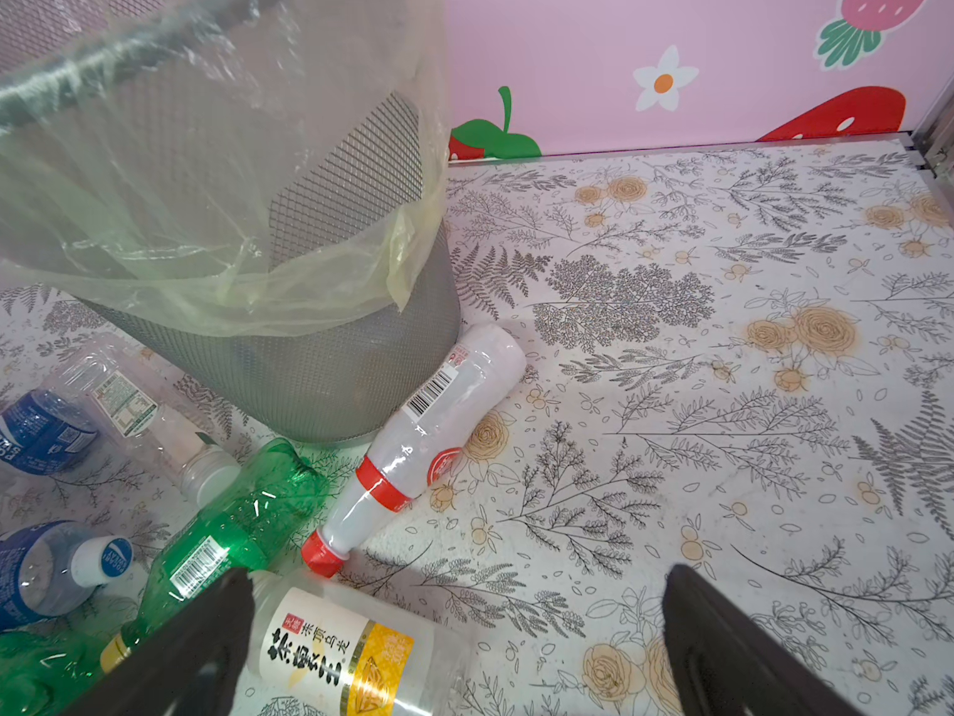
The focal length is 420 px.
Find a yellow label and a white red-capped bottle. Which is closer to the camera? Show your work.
Yellow label: at (345, 663), depth ≈ 22.6 cm
White red-capped bottle: at (430, 436), depth ≈ 29.5 cm
Comparison: 22.6 < 29.5
Closer to the camera: yellow label
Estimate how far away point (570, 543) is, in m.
0.289
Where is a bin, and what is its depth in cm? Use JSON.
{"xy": [318, 376], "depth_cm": 26.3}
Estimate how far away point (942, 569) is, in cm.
24.5
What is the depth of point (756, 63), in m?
0.431
